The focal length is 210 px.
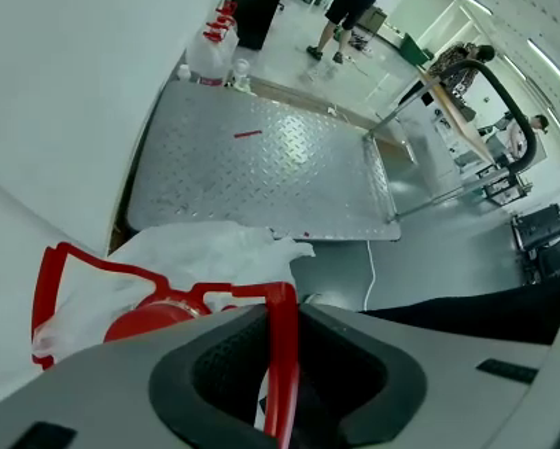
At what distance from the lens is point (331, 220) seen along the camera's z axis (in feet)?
2.54

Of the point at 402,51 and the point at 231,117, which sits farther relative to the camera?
the point at 402,51

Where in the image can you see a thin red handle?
(283, 343)

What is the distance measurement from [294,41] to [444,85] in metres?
2.01

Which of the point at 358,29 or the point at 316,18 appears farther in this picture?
the point at 358,29

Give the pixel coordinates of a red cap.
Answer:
(136, 323)

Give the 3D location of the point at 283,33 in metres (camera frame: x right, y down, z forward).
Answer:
(0.050, -2.653, 2.207)

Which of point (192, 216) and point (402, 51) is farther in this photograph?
point (402, 51)

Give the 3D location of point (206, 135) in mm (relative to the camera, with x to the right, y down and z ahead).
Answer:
(-263, -315, 672)

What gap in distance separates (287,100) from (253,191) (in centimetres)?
117.9

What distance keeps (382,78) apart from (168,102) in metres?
3.77

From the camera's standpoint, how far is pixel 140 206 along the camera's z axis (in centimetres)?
52.9

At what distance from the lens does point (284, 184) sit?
73.7 centimetres

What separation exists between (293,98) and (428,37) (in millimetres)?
6937

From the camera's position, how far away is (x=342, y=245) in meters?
0.99

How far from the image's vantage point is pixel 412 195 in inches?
61.42

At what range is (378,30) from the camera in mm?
4192

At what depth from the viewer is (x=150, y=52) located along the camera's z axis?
0.48 meters

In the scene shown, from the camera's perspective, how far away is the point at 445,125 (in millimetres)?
2939
